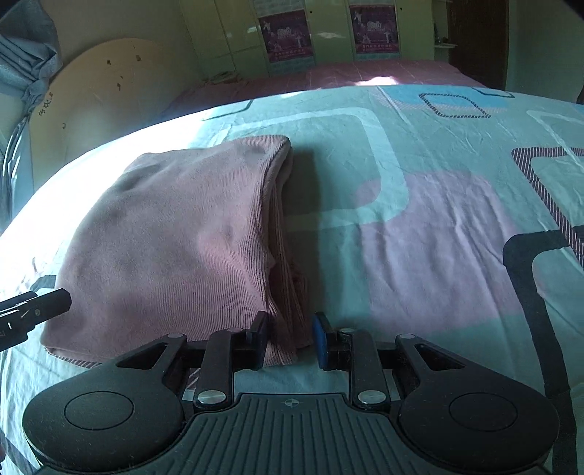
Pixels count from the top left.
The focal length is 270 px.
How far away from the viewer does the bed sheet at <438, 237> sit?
19.3 centimeters

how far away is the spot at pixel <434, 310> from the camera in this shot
15.7 centimeters

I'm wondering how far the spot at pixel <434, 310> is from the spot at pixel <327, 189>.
15.5 centimeters

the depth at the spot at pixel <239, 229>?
19.8 centimeters

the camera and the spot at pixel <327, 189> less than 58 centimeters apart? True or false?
true

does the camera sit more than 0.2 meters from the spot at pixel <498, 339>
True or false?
false

